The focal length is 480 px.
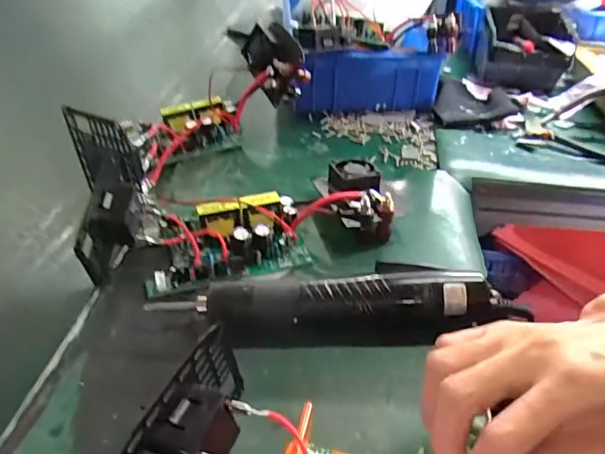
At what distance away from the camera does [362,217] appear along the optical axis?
0.40 metres

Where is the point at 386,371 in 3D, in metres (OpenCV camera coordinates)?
(0.057, 0.097, 0.321)

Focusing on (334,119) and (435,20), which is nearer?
(435,20)

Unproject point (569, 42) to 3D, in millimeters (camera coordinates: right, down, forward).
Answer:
(356, -247, 615)

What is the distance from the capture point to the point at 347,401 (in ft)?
0.98

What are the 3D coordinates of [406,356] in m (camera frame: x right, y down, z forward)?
(0.072, 0.089, 0.328)

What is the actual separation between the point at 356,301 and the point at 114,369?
16.3cm

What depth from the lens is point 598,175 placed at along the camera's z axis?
514mm

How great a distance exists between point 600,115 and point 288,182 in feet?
1.36

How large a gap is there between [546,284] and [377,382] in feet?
2.94

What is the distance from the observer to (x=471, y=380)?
21.8 centimetres

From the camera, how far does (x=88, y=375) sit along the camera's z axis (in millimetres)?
313

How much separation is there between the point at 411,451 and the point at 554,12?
2.250ft

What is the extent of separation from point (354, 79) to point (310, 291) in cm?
35.4

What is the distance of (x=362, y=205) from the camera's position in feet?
1.31

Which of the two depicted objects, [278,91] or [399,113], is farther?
[399,113]

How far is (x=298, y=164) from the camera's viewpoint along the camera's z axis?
516 millimetres

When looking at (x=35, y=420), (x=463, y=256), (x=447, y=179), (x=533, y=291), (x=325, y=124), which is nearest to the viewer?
(x=35, y=420)

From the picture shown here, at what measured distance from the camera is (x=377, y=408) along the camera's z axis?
0.30m

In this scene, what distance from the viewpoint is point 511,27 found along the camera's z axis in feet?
2.37

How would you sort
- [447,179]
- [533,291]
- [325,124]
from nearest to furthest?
[447,179]
[325,124]
[533,291]

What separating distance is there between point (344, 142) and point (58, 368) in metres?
0.37

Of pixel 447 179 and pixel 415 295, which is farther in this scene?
pixel 447 179
